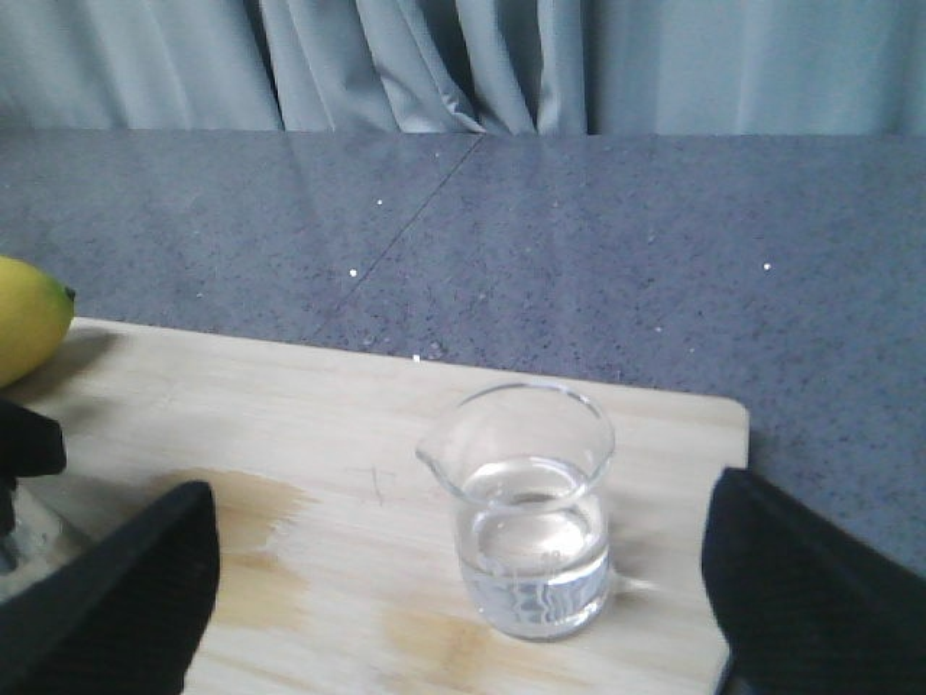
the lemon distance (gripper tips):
288 mm.
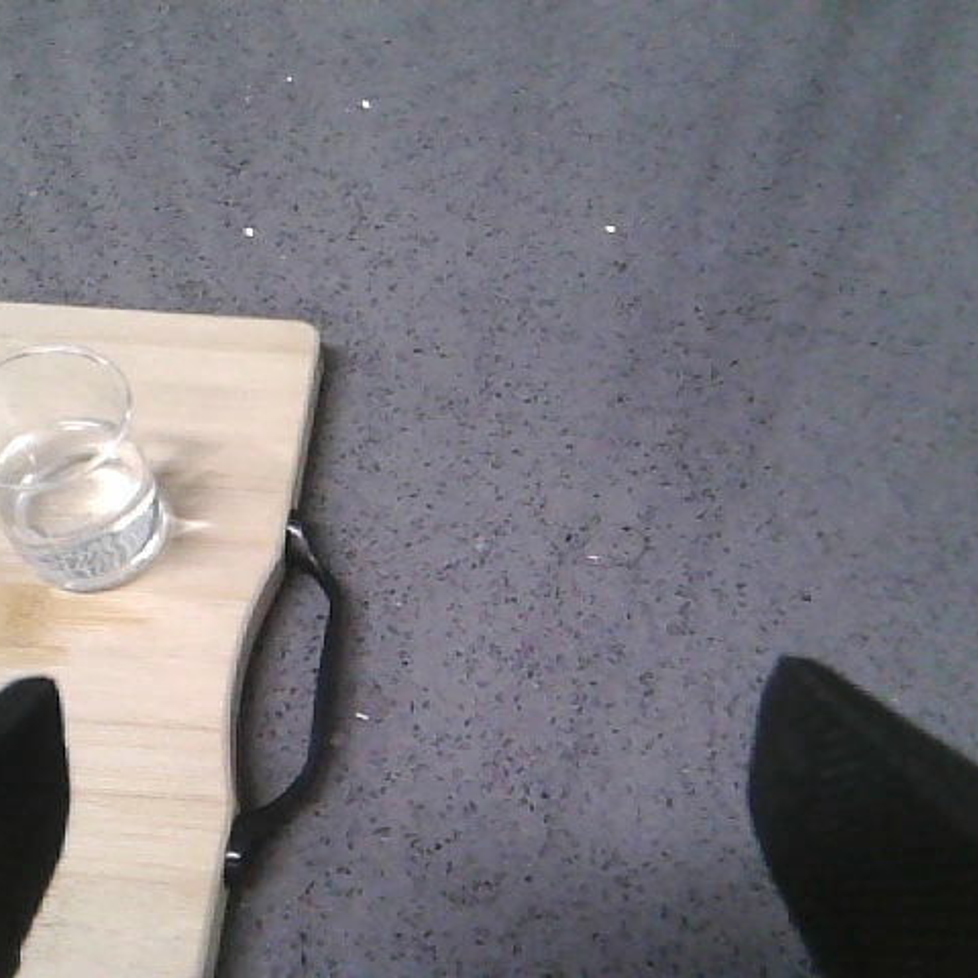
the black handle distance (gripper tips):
173 mm.
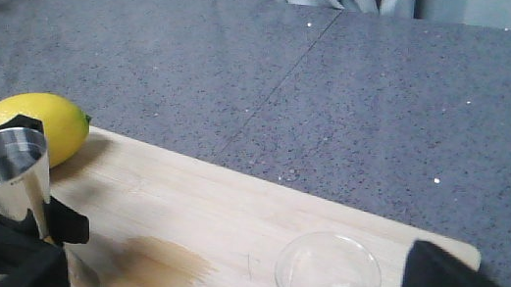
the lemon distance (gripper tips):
307 mm.
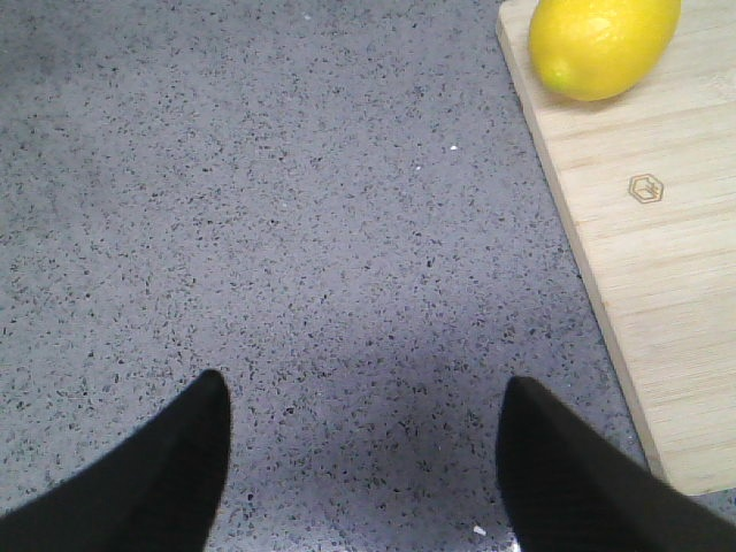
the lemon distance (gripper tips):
222 mm.
